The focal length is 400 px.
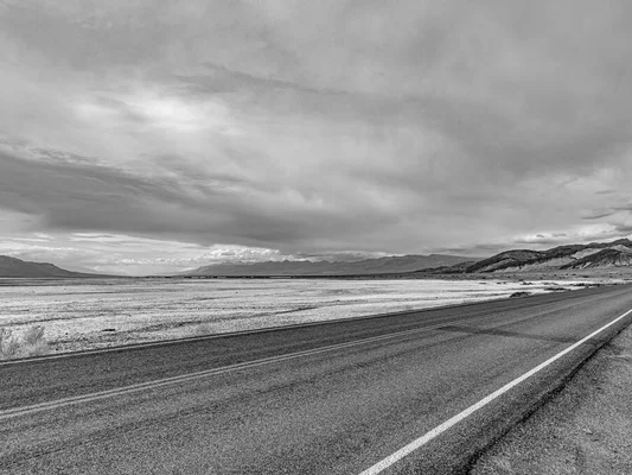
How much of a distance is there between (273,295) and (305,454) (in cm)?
4348

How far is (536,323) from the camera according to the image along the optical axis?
16925 millimetres

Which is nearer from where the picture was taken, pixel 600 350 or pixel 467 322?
pixel 600 350

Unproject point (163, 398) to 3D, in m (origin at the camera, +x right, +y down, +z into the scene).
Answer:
(-2.43, 2.56, 6.39)

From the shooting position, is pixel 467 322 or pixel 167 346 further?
pixel 467 322

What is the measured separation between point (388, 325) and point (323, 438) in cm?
1126

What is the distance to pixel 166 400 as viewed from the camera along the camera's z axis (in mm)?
6280

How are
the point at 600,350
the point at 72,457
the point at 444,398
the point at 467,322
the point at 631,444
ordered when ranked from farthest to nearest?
the point at 467,322, the point at 600,350, the point at 444,398, the point at 631,444, the point at 72,457

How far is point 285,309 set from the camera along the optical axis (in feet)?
88.1

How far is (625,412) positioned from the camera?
6.44 metres

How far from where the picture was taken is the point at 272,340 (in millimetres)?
12260

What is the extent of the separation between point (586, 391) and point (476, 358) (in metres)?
2.76

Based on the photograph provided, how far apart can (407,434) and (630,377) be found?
6543mm

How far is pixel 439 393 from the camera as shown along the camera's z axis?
6997 millimetres

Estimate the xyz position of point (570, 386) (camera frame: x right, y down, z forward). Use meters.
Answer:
(4.83, 2.83, 7.68)

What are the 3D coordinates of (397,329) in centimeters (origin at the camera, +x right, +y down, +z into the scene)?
(299, 338, 1481)

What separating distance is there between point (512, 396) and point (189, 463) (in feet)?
17.8

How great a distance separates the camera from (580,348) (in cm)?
1153

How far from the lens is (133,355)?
972 centimetres

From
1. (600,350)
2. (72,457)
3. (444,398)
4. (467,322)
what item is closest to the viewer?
(72,457)

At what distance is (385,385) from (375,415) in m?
1.58

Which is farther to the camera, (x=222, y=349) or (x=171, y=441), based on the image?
(x=222, y=349)

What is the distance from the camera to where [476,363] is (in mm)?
9345
